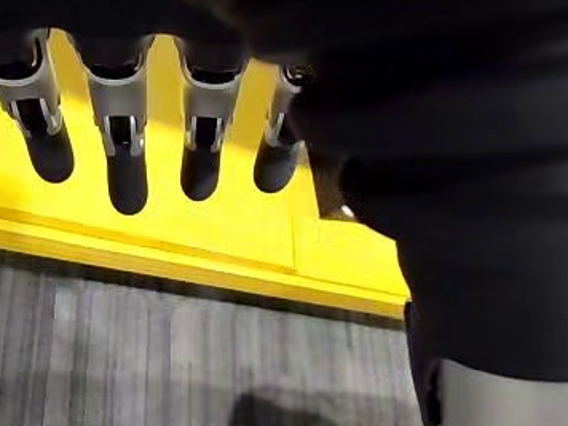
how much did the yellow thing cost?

can't tell from the photo

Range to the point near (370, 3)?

5.8 centimetres

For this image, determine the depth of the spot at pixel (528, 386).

8.2 centimetres

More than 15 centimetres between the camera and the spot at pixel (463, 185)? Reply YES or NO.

NO

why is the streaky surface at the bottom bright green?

it isn't, it's grey

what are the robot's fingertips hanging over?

a yellow object

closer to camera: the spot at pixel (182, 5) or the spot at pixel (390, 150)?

The spot at pixel (390, 150)

